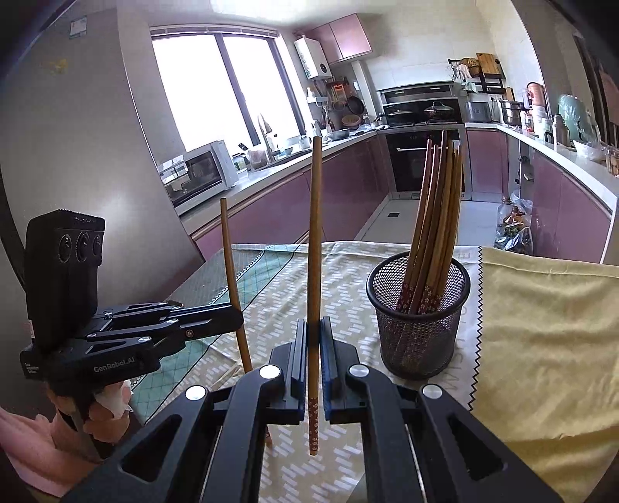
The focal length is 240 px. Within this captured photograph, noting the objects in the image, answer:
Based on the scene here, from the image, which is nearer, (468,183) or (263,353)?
(263,353)

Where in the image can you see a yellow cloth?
(542,329)

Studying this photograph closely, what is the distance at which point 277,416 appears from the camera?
67 mm

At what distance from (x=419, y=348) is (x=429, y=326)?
31mm

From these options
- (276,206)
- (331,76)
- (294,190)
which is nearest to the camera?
(276,206)

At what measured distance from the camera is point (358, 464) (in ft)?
0.49

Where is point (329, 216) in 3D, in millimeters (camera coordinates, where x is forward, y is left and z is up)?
(1487, -118, 330)

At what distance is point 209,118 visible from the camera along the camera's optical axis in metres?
1.37

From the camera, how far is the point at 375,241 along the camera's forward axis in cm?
186.9

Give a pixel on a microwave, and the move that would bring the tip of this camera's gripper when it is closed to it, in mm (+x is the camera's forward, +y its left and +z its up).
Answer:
[199, 174], offset (807, 506, 462)

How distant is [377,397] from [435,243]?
0.546 feet

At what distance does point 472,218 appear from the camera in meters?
1.70

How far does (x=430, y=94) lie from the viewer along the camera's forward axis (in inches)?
72.37

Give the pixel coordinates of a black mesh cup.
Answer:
(418, 321)

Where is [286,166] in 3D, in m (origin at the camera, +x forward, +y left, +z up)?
(1.153, 0.123, 0.527)

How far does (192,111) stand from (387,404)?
185.1 cm

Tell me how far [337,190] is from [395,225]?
0.72 meters

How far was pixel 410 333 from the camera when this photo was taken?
169 millimetres

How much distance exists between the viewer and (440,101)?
1.73 m

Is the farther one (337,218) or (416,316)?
(337,218)
